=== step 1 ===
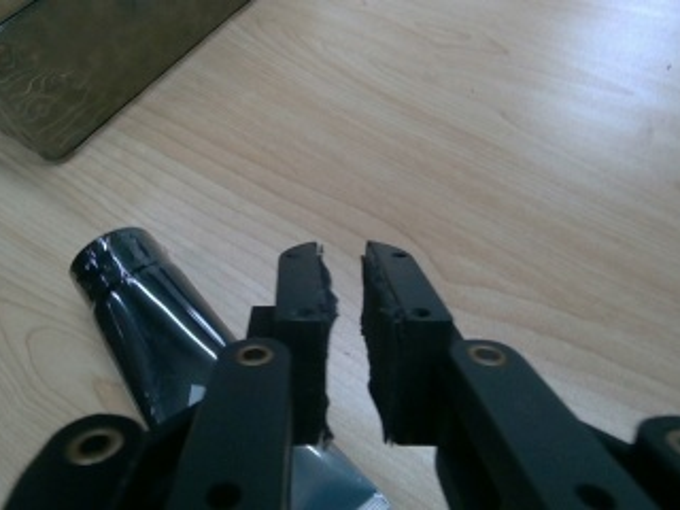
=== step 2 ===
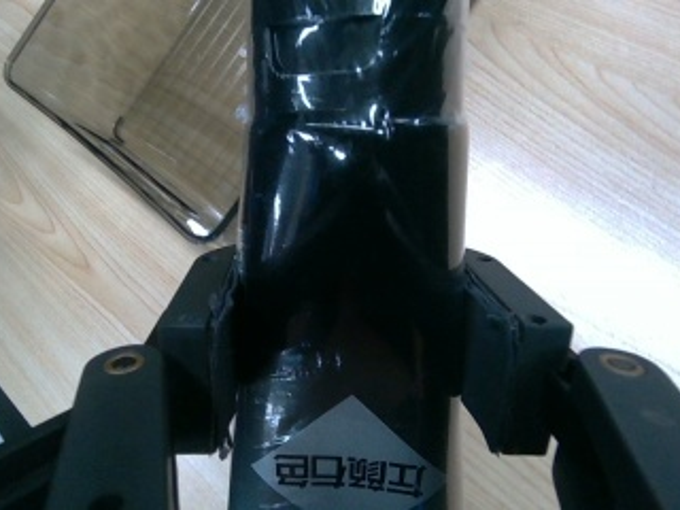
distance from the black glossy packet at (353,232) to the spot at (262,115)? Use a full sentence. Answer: The Euclidean distance from the black glossy packet at (353,232) to the spot at (262,115) measures 1.0 inches.
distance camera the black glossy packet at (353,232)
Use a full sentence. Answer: The estimated depth of the black glossy packet at (353,232) from the camera is 3.0 inches.
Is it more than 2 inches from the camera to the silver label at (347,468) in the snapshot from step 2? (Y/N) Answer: Y
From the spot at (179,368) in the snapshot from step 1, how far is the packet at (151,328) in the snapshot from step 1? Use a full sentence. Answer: From the spot at (179,368) in the snapshot from step 1 to the packet at (151,328) in the snapshot from step 1 it is 0.7 inches.
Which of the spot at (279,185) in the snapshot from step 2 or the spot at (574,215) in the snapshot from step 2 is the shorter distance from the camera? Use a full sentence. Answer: Weighing the spot at (279,185) in the snapshot from step 2 against the spot at (574,215) in the snapshot from step 2 for camera distance, the nearer is the spot at (279,185) in the snapshot from step 2.
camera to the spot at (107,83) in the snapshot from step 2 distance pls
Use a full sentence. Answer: From where the picture was taken, the spot at (107,83) in the snapshot from step 2 is about 10.2 inches away.
